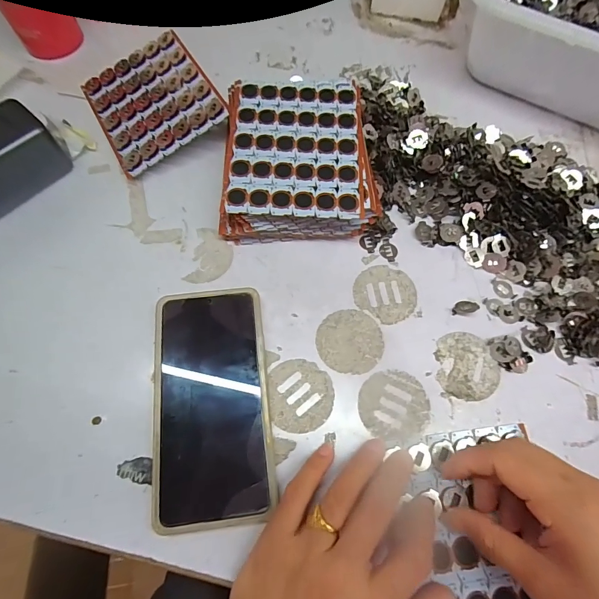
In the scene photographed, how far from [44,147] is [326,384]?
325mm

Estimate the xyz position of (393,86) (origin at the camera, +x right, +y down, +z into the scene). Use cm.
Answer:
(10.1, -22.9, 38.8)

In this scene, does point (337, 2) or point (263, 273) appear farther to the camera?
point (337, 2)

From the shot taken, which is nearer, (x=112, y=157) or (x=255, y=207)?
(x=255, y=207)

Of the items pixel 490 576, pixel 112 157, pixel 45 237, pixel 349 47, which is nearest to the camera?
pixel 490 576

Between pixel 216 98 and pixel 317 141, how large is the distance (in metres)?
0.114

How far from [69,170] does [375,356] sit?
1.114 ft

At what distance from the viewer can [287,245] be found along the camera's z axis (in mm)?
326

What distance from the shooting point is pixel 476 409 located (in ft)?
0.913

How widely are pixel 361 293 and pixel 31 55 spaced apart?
45.3 cm

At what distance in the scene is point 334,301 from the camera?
30.9cm

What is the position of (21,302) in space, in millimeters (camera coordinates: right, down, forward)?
(-233, 3, 302)

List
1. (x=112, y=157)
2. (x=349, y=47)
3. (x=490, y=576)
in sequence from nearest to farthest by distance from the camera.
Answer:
1. (x=490, y=576)
2. (x=112, y=157)
3. (x=349, y=47)

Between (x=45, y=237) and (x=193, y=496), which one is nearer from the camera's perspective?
(x=193, y=496)

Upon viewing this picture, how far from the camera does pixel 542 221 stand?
31.6 centimetres

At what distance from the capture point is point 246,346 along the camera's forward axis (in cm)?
27.9

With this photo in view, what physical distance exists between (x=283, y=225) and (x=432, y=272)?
0.453 feet

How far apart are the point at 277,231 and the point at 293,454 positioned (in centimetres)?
18.0

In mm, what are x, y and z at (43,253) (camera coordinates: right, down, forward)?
(-226, -41, 319)

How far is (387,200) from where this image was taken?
339 millimetres

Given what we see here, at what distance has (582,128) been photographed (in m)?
0.394

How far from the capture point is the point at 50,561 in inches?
20.89

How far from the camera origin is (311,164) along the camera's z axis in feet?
1.024
